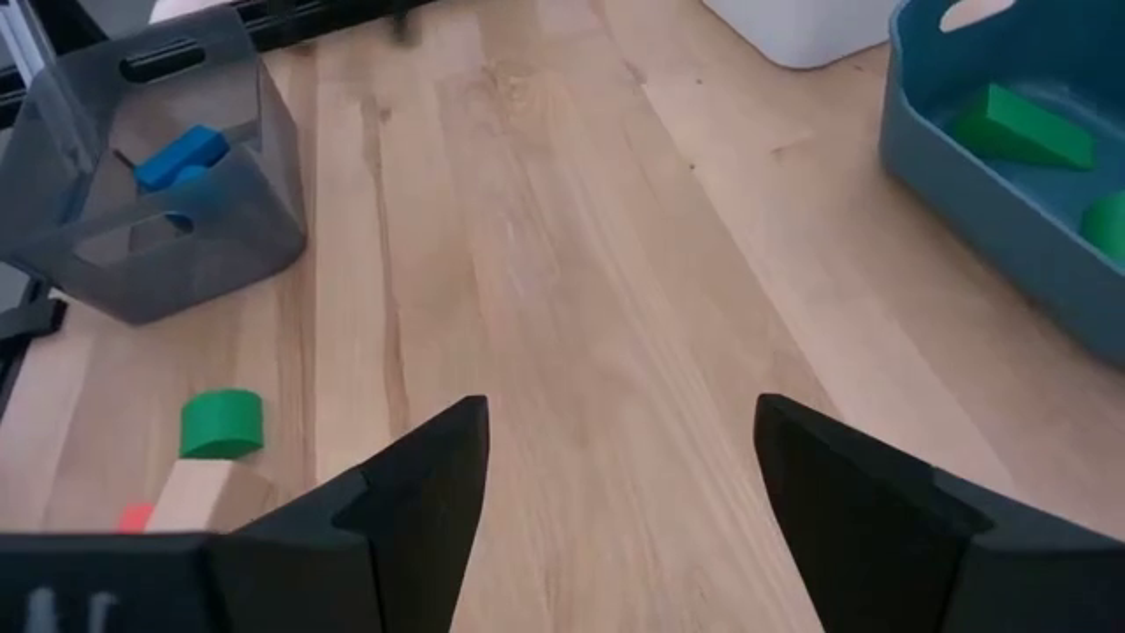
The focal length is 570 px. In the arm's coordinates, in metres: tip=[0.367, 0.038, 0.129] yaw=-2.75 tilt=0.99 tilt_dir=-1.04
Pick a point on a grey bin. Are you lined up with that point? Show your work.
Grey bin: pixel (143, 252)
Spot straight below the gripper: (668, 568)
Offset right in the picture ≈ -0.256 m
Offset up in the picture ≈ 0.152 m
Picture right, in the arm's axes = (cos(yaw), sin(yaw)) = (cos(-2.75), sin(-2.75)) = (-0.924, -0.382)
Picture up, in the arm's axes = (-sin(yaw), cos(yaw)) = (0.382, -0.924)
Move = offset right × picture right + offset up × picture up = -0.256 × (-0.924, -0.382) + 0.152 × (0.382, -0.924) = (0.295, -0.043) m
Goal = tip + move = (0.367, 0.038) + (0.295, -0.043) = (0.662, -0.005) m
Length of the move = √(0.295² + (-0.043)²) = 0.298 m
Lined up (within 0.02 m)? 0.298 ≥ 0.02, so no
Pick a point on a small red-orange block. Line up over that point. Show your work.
Small red-orange block: pixel (137, 510)
Spot straight below the gripper: (668, 568)
Offset right in the picture ≈ -0.232 m
Offset up in the picture ≈ 0.027 m
Picture right, in the arm's axes = (cos(yaw), sin(yaw)) = (cos(-2.75), sin(-2.75)) = (-0.924, -0.382)
Picture up, in the arm's axes = (-sin(yaw), cos(yaw)) = (0.382, -0.924)
Move = offset right × picture right + offset up × picture up = -0.232 × (-0.924, -0.382) + 0.027 × (0.382, -0.924) = (0.225, 0.064) m
Goal = tip + move = (0.367, 0.038) + (0.225, 0.064) = (0.592, 0.102) m
Length of the move = √(0.225² + 0.064²) = 0.234 m
Already lined up (within 0.02 m)? 0.234 ≥ 0.02, so no
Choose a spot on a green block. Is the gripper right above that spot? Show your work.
Green block: pixel (1006, 129)
Spot straight below the gripper: (668, 568)
Offset right in the picture ≈ 0.191 m
Offset up in the picture ≈ 0.196 m
Picture right, in the arm's axes = (cos(yaw), sin(yaw)) = (cos(-2.75), sin(-2.75)) = (-0.924, -0.382)
Picture up, in the arm's axes = (-sin(yaw), cos(yaw)) = (0.382, -0.924)
Move = offset right × picture right + offset up × picture up = 0.191 × (-0.924, -0.382) + 0.196 × (0.382, -0.924) = (-0.102, -0.254) m
Goal = tip + move = (0.367, 0.038) + (-0.102, -0.254) = (0.265, -0.216) m
Length of the move = √((-0.102)² + (-0.254)²) = 0.274 m
Lined up (within 0.02 m)? 0.274 ≥ 0.02, so no
